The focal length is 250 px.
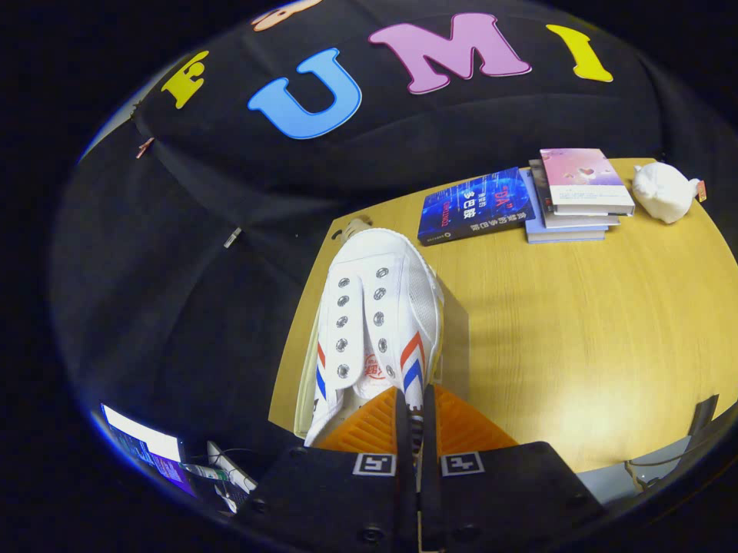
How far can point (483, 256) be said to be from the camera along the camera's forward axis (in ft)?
1.564

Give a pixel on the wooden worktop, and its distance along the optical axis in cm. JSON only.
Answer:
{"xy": [597, 338], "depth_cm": 25.0}

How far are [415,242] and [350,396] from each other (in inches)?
20.78

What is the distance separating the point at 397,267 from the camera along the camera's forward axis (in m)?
0.165

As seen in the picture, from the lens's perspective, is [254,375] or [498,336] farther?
[254,375]

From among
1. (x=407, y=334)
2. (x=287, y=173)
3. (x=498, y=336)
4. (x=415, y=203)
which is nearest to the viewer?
(x=407, y=334)

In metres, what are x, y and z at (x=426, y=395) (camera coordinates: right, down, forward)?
(0.028, 0.073, 0.118)

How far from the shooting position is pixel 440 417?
0.095 m

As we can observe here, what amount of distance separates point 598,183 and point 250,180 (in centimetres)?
110.3

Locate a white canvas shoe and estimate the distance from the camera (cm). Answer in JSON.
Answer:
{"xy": [377, 322], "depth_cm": 14.8}

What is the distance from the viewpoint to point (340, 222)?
94.5 cm

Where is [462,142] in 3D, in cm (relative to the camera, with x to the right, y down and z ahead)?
(25.0, -46.0, 60.7)

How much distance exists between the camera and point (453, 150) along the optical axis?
63.8 centimetres

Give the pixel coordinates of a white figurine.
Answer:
(664,190)

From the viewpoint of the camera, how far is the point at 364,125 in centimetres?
62.6

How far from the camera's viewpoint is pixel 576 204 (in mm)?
307

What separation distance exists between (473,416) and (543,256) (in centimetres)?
43.0

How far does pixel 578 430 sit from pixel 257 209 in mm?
1246

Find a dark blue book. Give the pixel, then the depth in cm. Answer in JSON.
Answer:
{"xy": [476, 205], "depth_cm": 49.2}

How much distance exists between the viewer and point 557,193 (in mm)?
341

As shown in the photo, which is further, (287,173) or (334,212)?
(334,212)
